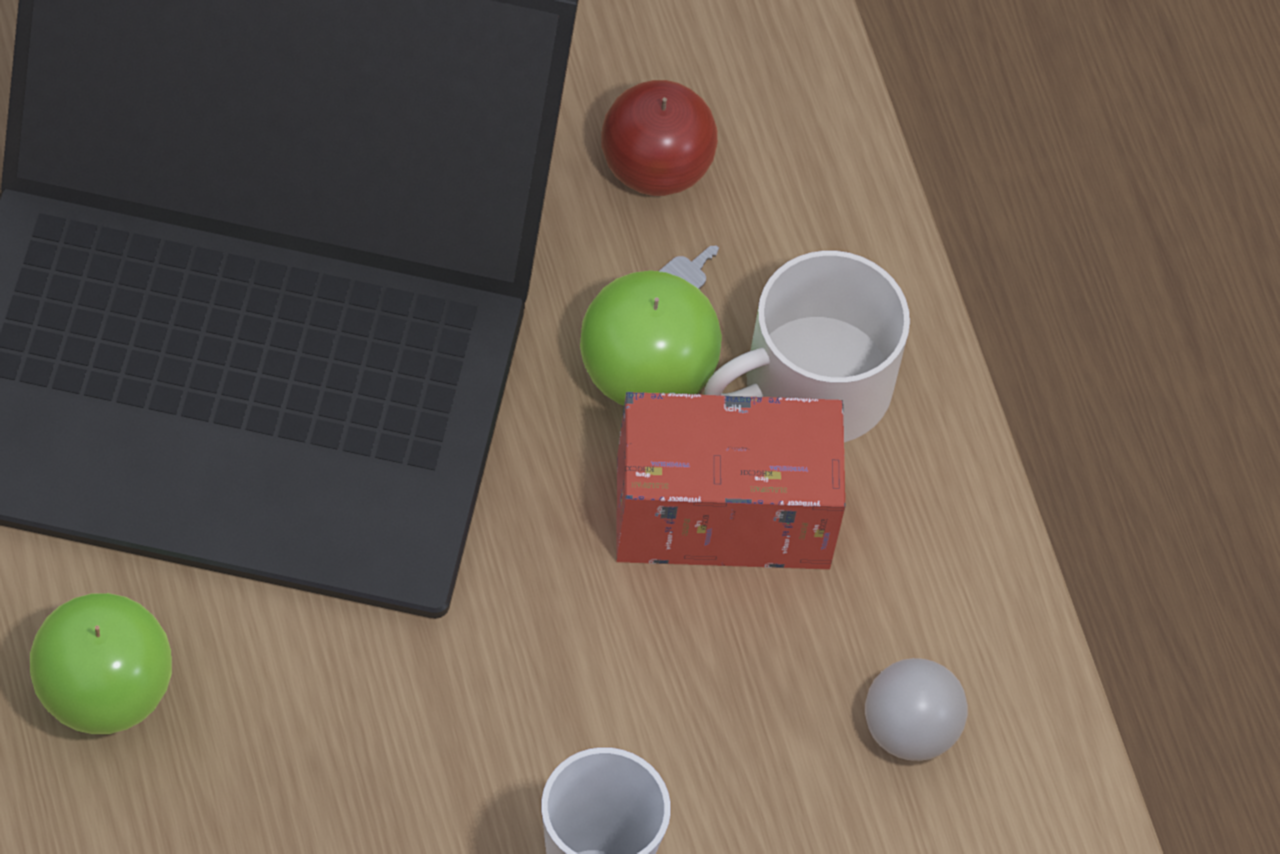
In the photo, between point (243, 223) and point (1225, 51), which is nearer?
point (243, 223)

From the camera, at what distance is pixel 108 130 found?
2.419 metres

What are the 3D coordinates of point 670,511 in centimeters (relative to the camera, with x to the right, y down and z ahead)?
(1.7, 4.7, 231.7)

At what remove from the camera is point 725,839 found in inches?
90.43

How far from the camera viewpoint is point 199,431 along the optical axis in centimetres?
238.1

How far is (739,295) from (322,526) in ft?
0.962

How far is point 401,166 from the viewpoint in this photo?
2.404 m

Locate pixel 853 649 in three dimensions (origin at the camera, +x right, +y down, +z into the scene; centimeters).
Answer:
(12.1, 12.6, 235.8)

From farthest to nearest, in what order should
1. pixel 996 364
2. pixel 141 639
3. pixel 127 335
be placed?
pixel 996 364 → pixel 127 335 → pixel 141 639

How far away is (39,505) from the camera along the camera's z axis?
235.2 centimetres

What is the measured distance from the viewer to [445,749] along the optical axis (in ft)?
7.582

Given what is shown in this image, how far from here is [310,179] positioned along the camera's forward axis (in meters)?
2.417

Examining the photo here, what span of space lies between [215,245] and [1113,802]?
61.3 cm

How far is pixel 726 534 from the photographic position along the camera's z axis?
7.681 feet

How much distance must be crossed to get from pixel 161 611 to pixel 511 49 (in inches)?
14.70

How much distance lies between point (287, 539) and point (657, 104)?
342 mm
